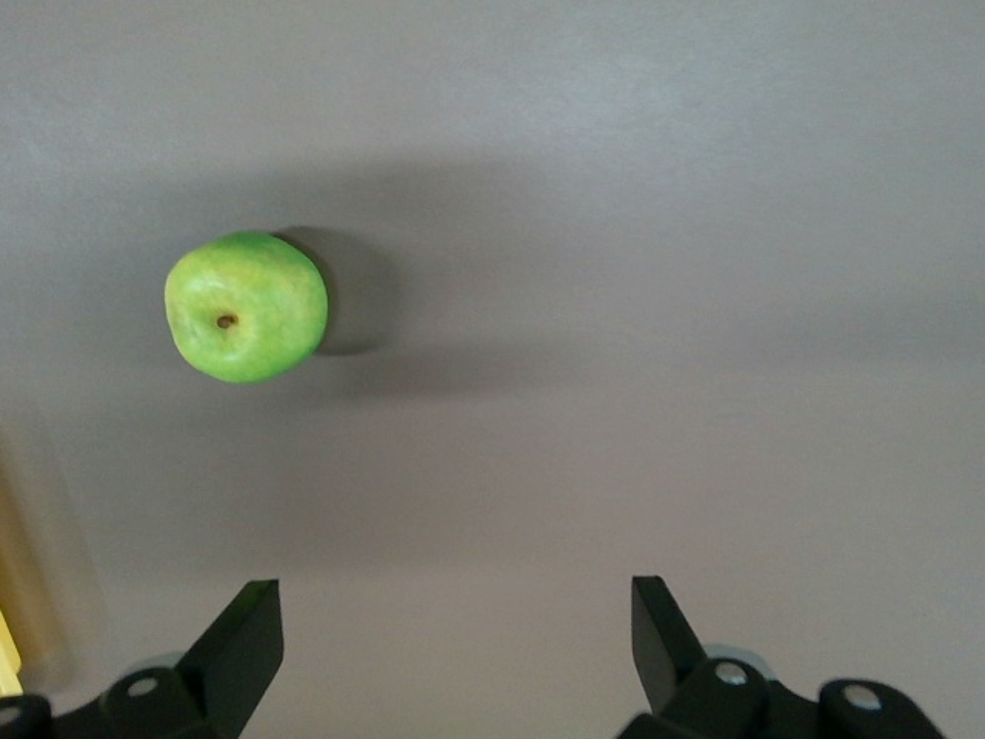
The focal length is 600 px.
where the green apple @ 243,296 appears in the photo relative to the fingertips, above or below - above
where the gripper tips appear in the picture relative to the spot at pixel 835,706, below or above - above
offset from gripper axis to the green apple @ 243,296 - left: 113 mm and up: 81 mm
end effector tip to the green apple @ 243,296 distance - 200 mm
